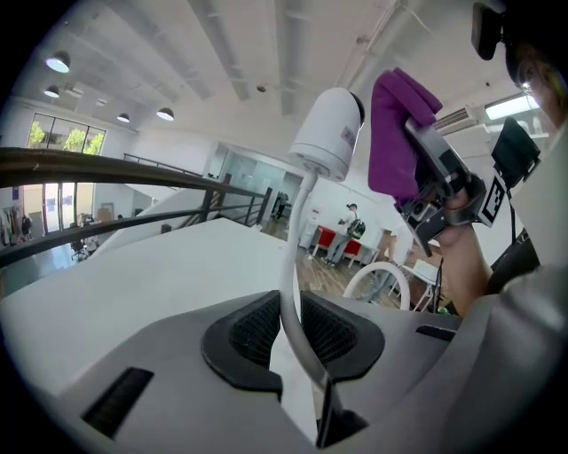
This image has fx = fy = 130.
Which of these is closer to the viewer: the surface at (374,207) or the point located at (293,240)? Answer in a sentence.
Looking at the surface at (374,207) and the point located at (293,240), the camera sits closer to the point located at (293,240).

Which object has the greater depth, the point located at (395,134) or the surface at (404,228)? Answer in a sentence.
Between the point located at (395,134) and the surface at (404,228), the greater distance from the camera belongs to the surface at (404,228).

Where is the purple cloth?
The purple cloth is in the jaws of the hand-held gripper on the right.

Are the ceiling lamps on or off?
They are on.

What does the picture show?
A fisheye view from a gripper in a bright, white-walled room shows a white cylindrical device on a curved stem, a raised hand-held gripper with a purple cloth, and people in the background.

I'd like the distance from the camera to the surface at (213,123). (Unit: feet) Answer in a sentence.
The camera sees the surface at (213,123) at a depth of 12.2 feet.

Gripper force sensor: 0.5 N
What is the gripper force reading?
The gripper force reading is 0.5 N.

